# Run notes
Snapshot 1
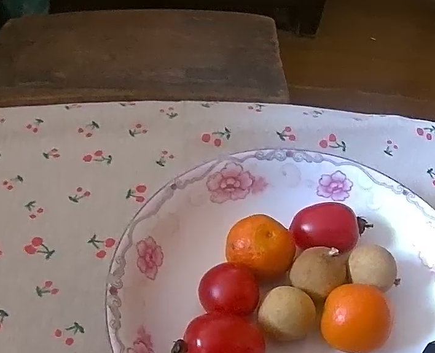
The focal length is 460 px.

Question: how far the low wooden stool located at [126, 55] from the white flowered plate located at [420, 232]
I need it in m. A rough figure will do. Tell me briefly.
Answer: Roughly 0.28 meters.

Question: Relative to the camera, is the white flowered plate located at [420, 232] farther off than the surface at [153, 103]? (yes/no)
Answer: no

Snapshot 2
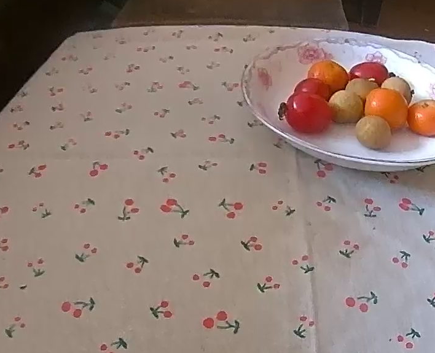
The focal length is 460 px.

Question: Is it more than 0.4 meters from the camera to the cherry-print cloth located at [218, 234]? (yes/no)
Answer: no

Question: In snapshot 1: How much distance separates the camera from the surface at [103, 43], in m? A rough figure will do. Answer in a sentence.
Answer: The surface at [103, 43] sits about 0.40 meters away.

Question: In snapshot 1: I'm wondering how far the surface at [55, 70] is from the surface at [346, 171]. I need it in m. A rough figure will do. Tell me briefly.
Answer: Around 0.25 meters, point to point.

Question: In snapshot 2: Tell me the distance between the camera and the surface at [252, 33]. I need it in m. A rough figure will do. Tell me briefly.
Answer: Looks like 0.48 meters.

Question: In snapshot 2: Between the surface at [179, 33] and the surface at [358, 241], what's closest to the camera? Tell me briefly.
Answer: Going with the surface at [358, 241].

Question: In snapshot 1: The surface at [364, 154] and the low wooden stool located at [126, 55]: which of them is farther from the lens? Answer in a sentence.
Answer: I'd go with the low wooden stool located at [126, 55].

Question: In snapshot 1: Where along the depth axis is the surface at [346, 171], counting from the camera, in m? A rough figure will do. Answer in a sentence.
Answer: The surface at [346, 171] sits about 0.26 meters away.

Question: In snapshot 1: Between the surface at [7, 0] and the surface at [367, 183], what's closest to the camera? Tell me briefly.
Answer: Should be the surface at [367, 183].

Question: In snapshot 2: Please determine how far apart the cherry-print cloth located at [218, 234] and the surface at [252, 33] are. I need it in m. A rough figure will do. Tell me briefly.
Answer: Looks like 0.28 meters.

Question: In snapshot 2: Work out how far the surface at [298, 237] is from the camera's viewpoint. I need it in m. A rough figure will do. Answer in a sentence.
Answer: The surface at [298, 237] sits about 0.28 meters away.

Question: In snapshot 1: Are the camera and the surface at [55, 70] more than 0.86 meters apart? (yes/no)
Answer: no

